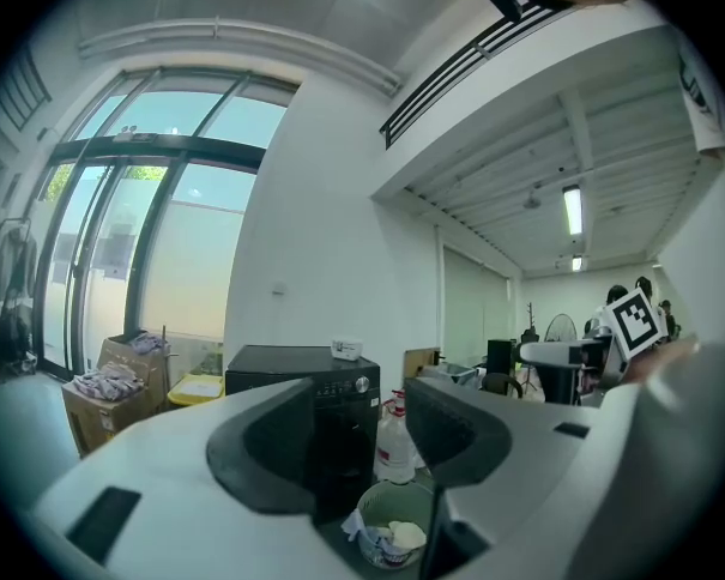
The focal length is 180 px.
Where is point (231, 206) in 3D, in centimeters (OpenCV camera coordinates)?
(-130.7, -83.9, 148.1)

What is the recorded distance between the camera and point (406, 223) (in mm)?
2138

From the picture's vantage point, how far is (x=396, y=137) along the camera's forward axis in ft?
6.21

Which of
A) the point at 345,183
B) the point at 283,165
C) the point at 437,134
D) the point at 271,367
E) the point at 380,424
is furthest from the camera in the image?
the point at 345,183

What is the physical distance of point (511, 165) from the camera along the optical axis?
139.1cm

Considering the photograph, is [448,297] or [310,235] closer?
[310,235]

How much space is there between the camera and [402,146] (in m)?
1.47

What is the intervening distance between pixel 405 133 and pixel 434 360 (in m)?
2.53

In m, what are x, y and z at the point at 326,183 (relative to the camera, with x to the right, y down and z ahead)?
(-0.359, -1.066, 1.640)

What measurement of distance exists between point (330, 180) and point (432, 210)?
144.0 cm

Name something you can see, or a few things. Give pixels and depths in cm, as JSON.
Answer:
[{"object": "machine", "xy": [339, 422], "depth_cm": 60.0}]

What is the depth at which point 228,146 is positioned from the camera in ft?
4.52

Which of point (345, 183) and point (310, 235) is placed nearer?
point (310, 235)

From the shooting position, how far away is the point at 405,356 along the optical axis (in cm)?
190.0

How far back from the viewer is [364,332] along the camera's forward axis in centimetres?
169.8

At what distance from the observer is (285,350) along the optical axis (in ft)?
2.93

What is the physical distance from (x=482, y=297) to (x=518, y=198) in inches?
80.13

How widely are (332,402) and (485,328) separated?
380.6 cm
